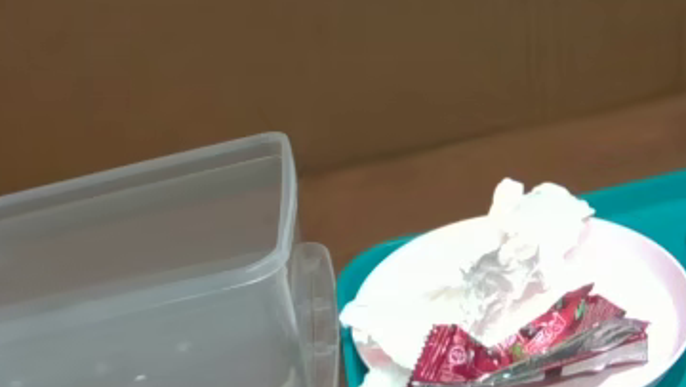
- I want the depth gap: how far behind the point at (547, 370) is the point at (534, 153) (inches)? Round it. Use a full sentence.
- The depth gap between the point at (547, 370) and the farther point at (534, 153) is 11 inches.
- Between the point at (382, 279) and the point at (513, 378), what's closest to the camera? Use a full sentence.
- Between the point at (382, 279) and the point at (513, 378), the one more in the foreground is the point at (513, 378).
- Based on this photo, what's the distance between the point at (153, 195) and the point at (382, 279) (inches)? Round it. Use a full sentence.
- The real-world distance between the point at (153, 195) and the point at (382, 279) is approximately 7 inches.
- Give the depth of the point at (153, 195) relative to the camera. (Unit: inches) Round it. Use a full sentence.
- The point at (153, 195) appears at a camera distance of 18 inches.
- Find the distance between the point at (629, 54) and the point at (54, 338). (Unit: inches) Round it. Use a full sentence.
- The point at (629, 54) and the point at (54, 338) sit about 22 inches from each other.
